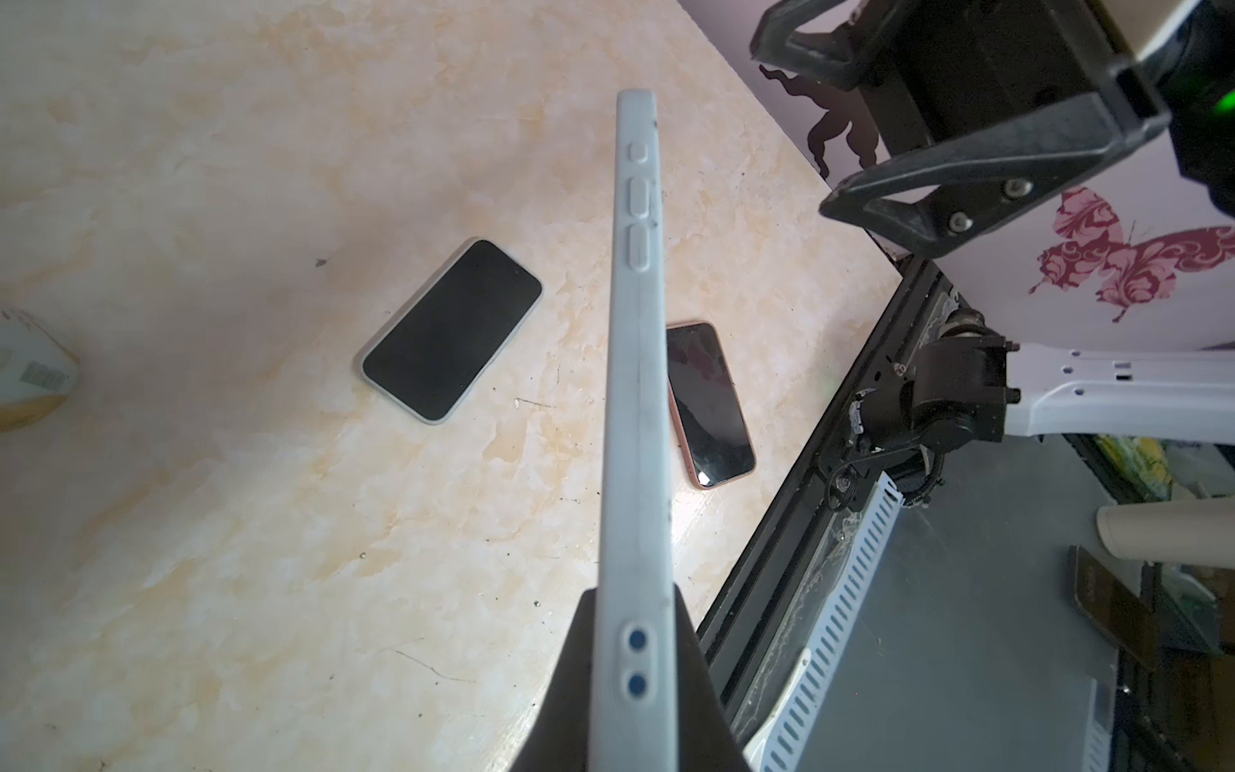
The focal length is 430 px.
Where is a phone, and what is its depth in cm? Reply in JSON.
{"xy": [426, 363], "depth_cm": 33.5}
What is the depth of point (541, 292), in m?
0.388
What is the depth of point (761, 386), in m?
0.466
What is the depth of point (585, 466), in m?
0.369
